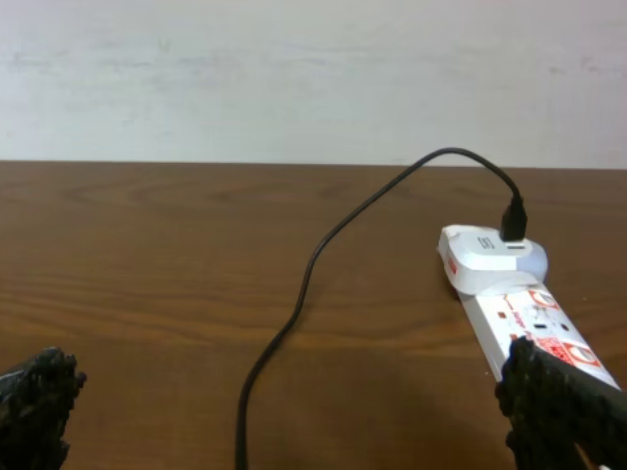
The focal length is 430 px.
how far sideways is the white adapter at [496, 270] from the tool tip
Round it. Reply in plain English.
Answer:
For the fingers to line up with the white adapter at [496, 270], the hand should shift 6 inches right.
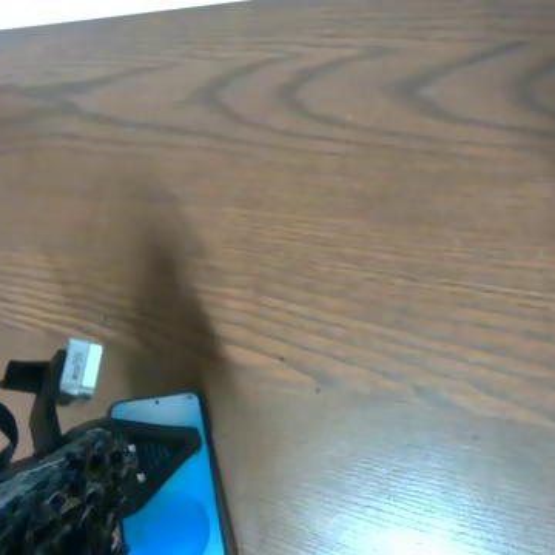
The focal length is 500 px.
how far sideways is the phone from the tool tip
Round it. Reply in plain English.
Answer:
For the fingers to line up with the phone, the hand should shift 5 inches left.
